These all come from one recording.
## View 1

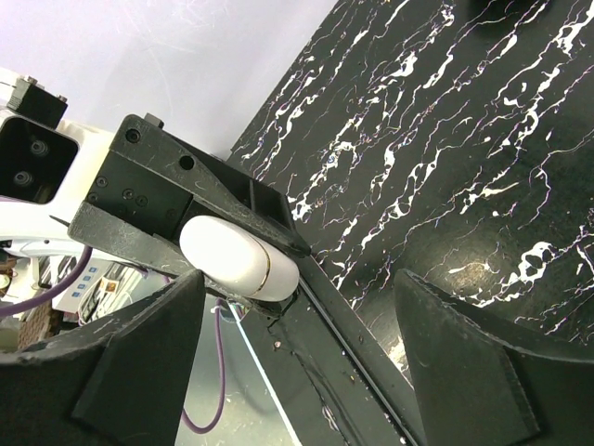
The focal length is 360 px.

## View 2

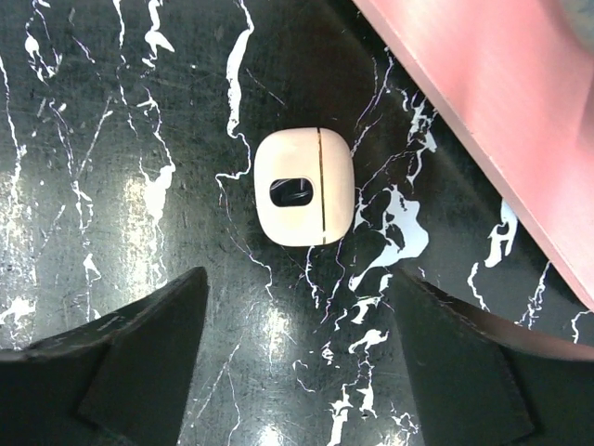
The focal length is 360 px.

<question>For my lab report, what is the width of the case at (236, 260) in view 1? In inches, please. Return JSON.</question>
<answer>{"answer_in": 0.9}</answer>
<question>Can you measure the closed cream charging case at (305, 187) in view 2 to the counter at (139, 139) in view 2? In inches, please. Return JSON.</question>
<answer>{"answer_in": 3.3}</answer>
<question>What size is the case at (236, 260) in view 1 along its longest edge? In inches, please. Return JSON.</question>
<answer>{"answer_in": 2.2}</answer>
